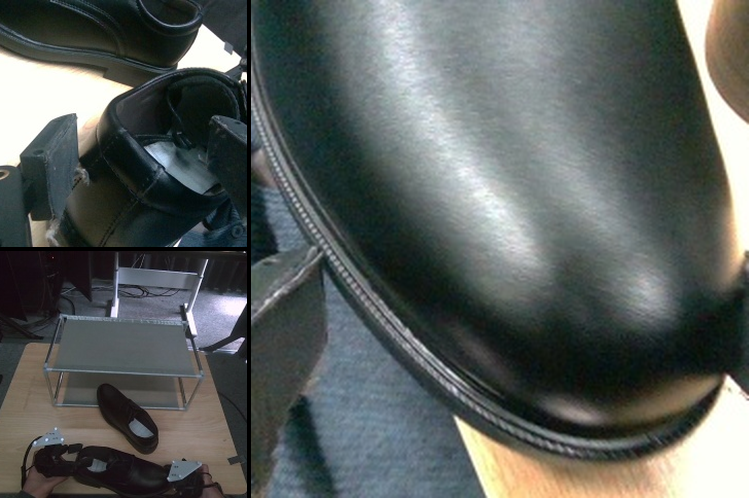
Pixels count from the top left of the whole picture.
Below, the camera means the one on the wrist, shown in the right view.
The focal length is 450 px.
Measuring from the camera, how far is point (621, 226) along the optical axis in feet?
0.24

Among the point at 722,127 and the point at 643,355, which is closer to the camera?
the point at 643,355

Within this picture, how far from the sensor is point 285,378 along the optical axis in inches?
2.93

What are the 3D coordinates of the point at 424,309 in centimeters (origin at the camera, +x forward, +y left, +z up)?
(7.5, 1.3, -1.0)

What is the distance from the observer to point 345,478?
0.508 ft

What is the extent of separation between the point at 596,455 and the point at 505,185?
1.91 inches

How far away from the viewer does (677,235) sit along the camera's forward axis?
7.7 cm

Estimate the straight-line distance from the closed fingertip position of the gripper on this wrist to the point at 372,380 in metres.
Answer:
0.08

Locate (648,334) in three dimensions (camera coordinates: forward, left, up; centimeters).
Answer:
(7.4, -2.4, -1.4)

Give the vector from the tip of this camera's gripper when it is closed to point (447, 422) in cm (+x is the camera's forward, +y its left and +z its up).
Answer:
(5.9, 2.2, -6.0)

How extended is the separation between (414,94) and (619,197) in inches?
1.46

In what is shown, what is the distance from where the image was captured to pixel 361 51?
7.4 centimetres

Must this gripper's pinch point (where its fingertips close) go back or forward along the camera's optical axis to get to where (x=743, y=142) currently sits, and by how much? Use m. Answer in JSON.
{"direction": "forward", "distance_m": 0.028}

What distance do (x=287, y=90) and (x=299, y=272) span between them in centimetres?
3.4

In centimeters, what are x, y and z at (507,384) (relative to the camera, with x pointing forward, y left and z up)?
(7.4, -0.1, -2.2)

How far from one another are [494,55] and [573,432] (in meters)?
0.06

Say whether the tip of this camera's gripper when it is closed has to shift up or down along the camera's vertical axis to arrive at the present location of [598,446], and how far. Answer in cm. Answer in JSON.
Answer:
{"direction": "down", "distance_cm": 2.8}

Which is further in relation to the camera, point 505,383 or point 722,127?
point 722,127

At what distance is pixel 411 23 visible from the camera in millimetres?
73

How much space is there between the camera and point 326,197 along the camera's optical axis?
80 millimetres

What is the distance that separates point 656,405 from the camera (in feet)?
0.30

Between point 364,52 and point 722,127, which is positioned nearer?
point 364,52

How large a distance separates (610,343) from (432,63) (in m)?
0.05

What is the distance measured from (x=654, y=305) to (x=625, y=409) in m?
0.03

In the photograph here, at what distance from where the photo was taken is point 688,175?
8.0 centimetres
